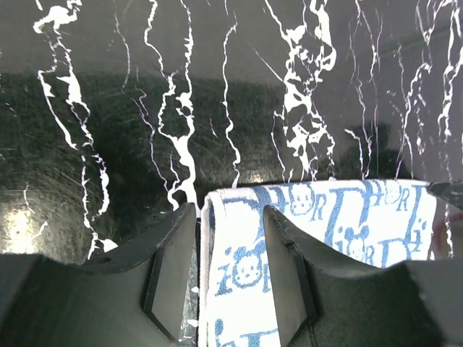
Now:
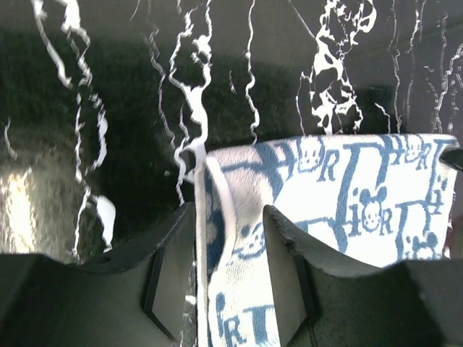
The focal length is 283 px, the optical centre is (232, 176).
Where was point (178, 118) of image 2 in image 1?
[168, 165]
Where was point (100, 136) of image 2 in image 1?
[102, 188]
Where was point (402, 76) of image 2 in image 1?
[367, 103]
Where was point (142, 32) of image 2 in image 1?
[132, 98]
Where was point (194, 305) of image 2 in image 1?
[196, 328]
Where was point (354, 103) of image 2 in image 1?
[325, 132]
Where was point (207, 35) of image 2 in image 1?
[187, 92]
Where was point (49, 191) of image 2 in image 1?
[63, 239]
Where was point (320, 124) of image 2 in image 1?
[295, 154]
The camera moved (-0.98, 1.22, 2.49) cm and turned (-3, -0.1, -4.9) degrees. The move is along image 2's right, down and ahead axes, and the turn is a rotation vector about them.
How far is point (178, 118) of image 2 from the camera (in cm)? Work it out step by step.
Same point in image 1: (168, 165)
Lens distortion: small
With the camera's turn undone = (168, 165) rotated by (3, 0.1, 4.9) degrees = (170, 145)
Disparity in y = 145 - 118 = 27 px
Pixels from centre = 145 - 176 = -31 px
Depth = (focal length × move down - pixels from centre × move ahead) / disparity = (283 × 1.22 - (-31) × 2.49) / 27 = (345.26 - (-77.19)) / 27 = 422.45 / 27 = 15.6 cm
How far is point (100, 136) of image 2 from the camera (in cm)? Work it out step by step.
Same point in image 1: (102, 188)
Lens distortion: small
With the camera's turn undone = (102, 188) rotated by (3, 0.1, 4.9) degrees = (103, 162)
Disparity in y = 162 - 136 = 26 px
Pixels from centre = 162 - 176 = -14 px
Depth = (focal length × move down - pixels from centre × move ahead) / disparity = (283 × 1.22 - (-14) × 2.49) / 26 = (345.26 - (-34.86)) / 26 = 380.12 / 26 = 14.6 cm
